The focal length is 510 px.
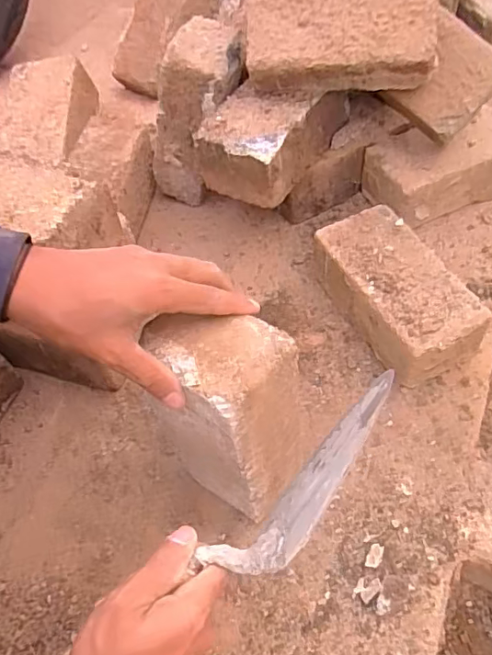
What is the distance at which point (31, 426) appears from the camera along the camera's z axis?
59.0 cm

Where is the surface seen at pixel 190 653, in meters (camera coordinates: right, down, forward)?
(-0.034, 0.203, 0.299)

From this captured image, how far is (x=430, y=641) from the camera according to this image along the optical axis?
1.326 feet

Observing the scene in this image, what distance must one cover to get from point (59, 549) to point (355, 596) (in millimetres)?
289

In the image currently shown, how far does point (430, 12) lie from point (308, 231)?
0.939 ft

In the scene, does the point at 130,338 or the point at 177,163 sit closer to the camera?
the point at 130,338

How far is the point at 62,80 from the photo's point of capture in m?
0.793

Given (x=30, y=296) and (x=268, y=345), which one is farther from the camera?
(x=268, y=345)

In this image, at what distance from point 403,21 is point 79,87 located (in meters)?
0.473

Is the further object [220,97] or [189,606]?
[220,97]

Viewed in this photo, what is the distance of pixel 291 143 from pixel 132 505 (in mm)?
443

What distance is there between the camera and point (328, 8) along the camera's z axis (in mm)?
603

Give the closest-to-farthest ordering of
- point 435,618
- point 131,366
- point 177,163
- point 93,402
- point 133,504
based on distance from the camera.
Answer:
point 131,366 → point 435,618 → point 133,504 → point 93,402 → point 177,163

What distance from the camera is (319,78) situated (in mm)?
626

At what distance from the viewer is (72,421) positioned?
0.589 m

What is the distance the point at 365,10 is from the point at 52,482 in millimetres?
606

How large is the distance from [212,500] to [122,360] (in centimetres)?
23.3

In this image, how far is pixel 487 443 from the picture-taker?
595 mm

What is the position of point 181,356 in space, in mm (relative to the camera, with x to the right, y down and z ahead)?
(-44, 22, 360)

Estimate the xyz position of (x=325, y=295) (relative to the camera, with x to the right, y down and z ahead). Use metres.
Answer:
(0.105, -0.038, 0.675)

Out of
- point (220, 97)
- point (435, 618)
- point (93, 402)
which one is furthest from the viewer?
point (220, 97)

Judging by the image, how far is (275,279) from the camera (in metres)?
0.709

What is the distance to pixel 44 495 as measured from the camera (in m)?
0.535
